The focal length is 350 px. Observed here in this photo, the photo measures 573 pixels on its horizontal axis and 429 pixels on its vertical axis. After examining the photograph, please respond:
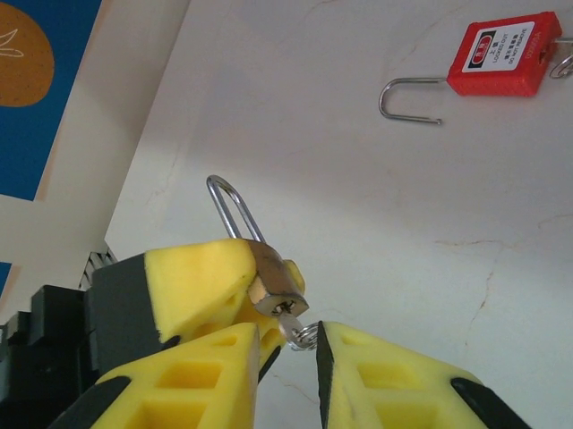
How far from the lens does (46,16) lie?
593mm

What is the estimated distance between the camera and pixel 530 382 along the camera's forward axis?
167mm

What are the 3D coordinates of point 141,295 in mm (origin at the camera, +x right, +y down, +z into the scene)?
(-49, 28, 120)

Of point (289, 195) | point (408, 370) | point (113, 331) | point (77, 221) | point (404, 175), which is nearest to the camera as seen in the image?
point (408, 370)

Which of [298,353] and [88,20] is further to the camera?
[88,20]

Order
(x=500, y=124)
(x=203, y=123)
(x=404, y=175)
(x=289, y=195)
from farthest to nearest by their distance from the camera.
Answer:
1. (x=203, y=123)
2. (x=289, y=195)
3. (x=404, y=175)
4. (x=500, y=124)

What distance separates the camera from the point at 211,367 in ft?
0.23

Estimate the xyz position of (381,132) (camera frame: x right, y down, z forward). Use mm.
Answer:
(74, -62, 267)

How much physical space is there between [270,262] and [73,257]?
719 mm

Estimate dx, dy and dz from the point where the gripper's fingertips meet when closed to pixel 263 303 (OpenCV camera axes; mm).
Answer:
(-8, -4, 23)

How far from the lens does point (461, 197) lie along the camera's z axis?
0.21 meters

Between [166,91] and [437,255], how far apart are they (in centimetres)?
58.5

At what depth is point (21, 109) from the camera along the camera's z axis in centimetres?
60.3

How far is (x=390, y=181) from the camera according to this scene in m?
0.25

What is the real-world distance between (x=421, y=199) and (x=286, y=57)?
23.9 centimetres

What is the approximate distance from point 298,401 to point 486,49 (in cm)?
26.5

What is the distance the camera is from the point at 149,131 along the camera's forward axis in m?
0.66

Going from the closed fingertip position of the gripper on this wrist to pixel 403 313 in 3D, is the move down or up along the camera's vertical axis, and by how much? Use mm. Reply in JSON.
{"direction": "down", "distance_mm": 29}

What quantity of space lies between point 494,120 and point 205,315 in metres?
0.20

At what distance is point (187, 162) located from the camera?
501 mm

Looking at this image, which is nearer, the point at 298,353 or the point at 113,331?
the point at 113,331

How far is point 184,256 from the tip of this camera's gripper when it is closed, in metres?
0.05

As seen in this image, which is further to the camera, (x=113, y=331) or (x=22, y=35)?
(x=22, y=35)

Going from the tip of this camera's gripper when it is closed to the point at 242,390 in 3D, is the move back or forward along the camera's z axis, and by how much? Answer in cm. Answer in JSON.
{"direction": "back", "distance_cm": 2.6}

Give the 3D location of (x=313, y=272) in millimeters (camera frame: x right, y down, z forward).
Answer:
(23, 46, 282)

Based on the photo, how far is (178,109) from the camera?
1.889ft
